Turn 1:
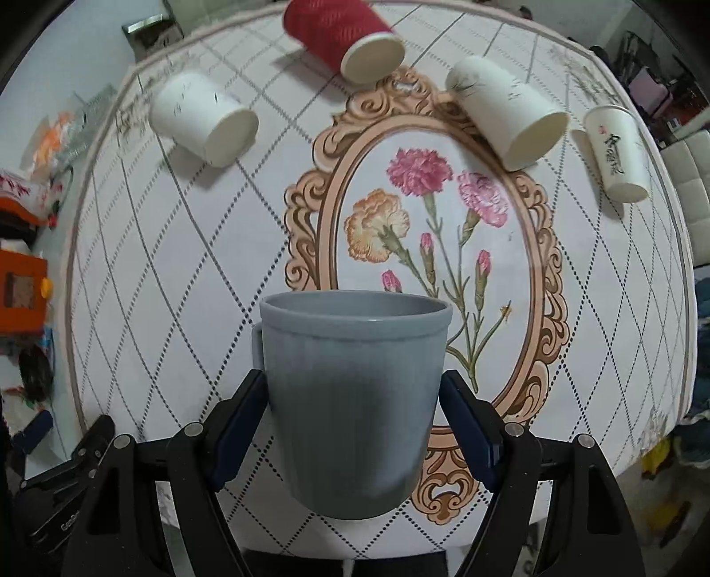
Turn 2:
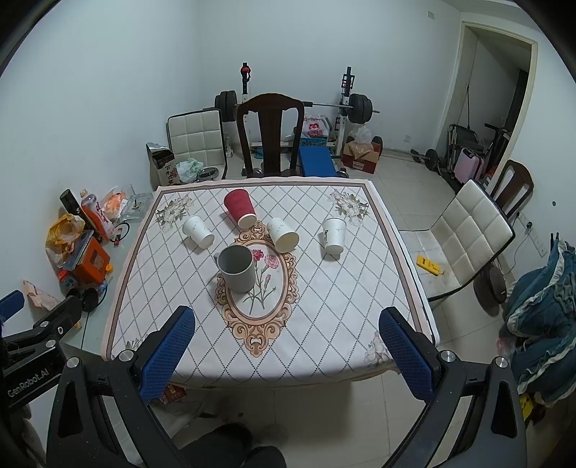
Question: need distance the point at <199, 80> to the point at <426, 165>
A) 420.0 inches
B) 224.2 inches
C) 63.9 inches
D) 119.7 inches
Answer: D

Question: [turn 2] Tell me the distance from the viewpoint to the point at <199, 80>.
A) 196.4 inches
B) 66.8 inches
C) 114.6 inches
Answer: B

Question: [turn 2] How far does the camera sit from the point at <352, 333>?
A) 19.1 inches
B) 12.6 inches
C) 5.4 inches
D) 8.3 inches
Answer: A

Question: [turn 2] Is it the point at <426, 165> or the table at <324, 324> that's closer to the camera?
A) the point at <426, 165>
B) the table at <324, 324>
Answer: B

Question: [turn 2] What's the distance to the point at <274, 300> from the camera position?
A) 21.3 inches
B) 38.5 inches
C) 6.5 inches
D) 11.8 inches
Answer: A

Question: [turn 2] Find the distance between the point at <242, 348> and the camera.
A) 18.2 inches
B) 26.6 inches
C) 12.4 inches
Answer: A

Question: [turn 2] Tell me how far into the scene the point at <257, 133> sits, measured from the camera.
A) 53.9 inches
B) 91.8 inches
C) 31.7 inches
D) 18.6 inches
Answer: B

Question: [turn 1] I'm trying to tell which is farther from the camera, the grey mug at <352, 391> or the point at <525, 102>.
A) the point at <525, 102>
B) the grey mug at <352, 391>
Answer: A

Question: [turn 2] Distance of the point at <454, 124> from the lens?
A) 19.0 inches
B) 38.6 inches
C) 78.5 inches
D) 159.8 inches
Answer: C

